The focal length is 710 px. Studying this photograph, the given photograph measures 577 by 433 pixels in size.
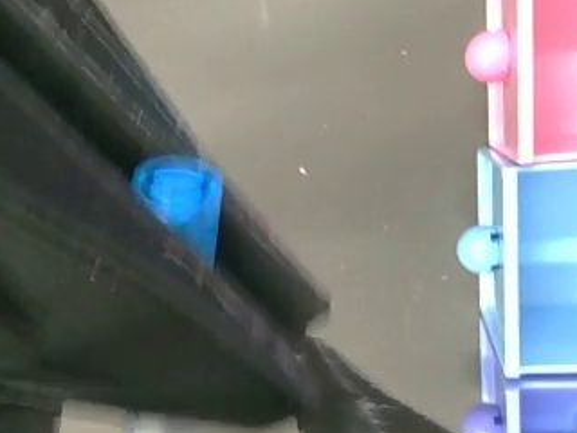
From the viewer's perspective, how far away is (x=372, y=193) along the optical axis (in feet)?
1.075

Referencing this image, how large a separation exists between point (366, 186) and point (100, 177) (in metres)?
0.250

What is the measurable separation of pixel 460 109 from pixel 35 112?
0.259m

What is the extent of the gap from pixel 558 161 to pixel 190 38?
16.8 cm

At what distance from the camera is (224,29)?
1.061 feet

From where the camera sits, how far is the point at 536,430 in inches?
13.08

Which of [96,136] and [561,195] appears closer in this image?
[96,136]

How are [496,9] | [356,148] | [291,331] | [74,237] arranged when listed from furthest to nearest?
[356,148] > [496,9] > [291,331] > [74,237]

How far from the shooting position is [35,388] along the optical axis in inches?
3.89

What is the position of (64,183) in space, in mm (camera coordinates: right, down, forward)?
(-26, -4, 79)

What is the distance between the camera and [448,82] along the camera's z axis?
0.316m

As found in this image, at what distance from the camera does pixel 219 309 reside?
90 millimetres

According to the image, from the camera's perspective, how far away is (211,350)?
0.092 metres

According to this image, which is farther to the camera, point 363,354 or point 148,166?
point 363,354

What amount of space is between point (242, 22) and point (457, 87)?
0.320 feet

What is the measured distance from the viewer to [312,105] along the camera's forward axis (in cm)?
32.4

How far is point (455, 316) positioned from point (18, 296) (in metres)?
0.269

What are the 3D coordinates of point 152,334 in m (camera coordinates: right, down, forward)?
(-0.018, 0.016, 0.091)

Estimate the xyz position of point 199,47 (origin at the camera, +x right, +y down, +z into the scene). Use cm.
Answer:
(-4.1, -7.7, 32.6)

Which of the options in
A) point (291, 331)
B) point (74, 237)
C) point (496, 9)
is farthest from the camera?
point (496, 9)

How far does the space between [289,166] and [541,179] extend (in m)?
0.107

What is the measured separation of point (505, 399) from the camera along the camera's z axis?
0.840ft

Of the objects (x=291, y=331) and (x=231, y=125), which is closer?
(x=291, y=331)
